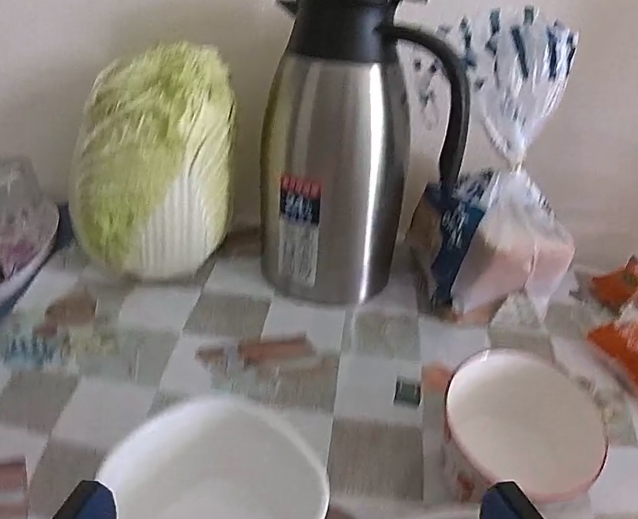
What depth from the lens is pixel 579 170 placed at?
48.0 cm

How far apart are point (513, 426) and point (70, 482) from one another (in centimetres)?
31.4

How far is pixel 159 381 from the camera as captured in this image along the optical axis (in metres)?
0.338

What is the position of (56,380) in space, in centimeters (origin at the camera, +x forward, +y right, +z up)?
(32.8, -20.9, -8.9)

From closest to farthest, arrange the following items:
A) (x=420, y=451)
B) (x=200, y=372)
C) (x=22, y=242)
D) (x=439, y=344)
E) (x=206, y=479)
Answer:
(x=206, y=479)
(x=420, y=451)
(x=200, y=372)
(x=439, y=344)
(x=22, y=242)

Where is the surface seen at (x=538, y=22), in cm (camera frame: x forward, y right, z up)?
(31.0, 16.8, 19.2)

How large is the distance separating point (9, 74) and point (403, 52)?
458 mm

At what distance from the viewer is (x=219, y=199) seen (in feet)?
1.336

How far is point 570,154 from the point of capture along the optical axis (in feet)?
1.547

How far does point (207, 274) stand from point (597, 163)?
0.444m

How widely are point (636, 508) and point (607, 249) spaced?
1.141 feet

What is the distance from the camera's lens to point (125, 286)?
43.0 centimetres

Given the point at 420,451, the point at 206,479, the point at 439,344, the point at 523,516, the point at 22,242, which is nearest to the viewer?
the point at 523,516

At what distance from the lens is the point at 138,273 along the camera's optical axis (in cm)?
41.0

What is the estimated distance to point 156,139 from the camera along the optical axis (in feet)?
1.103

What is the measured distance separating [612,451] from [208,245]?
1.283ft

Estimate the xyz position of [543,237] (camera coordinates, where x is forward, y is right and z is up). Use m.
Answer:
(0.369, 0.188, 0.025)

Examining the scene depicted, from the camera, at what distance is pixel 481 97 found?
0.344m

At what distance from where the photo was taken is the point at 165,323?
39.2 cm

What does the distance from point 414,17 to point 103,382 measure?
43.0 cm

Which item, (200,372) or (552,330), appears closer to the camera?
(200,372)

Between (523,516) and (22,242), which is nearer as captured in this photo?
(523,516)

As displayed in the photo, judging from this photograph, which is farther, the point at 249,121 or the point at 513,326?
the point at 249,121
